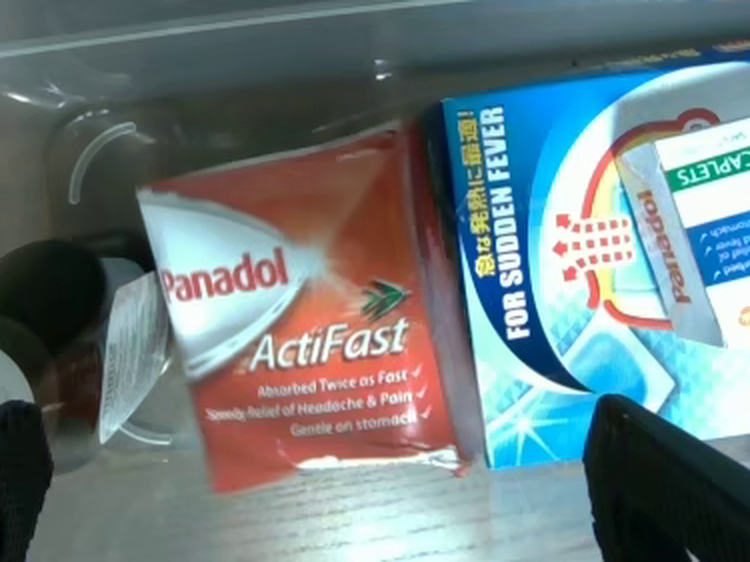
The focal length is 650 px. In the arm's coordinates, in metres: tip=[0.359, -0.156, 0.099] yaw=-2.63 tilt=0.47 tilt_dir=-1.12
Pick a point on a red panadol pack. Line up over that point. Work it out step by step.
Red panadol pack: at (293, 235)
Going straight down, the gripper lands at: (290, 342)
Error right in the picture ≈ 0.000 m
Error up in the picture ≈ 0.027 m
Picture right, in the arm's axes = (cos(yaw), sin(yaw)) = (cos(-2.63), sin(-2.63)) = (-0.872, -0.490)
Picture up, in the arm's axes = (-sin(yaw), cos(yaw)) = (0.490, -0.872)
Move = error right × picture right + error up × picture up = 0.000 × (-0.872, -0.490) + 0.027 × (0.490, -0.872) = (0.013, -0.024) m
New position = tip + move = (0.359, -0.156) + (0.013, -0.024) = (0.372, -0.180) m
Distance to move = √(0.013² + (-0.024)²) = 0.027 m
Lined up before moving (within 0.02 m)? 0.027 ≥ 0.02, so no
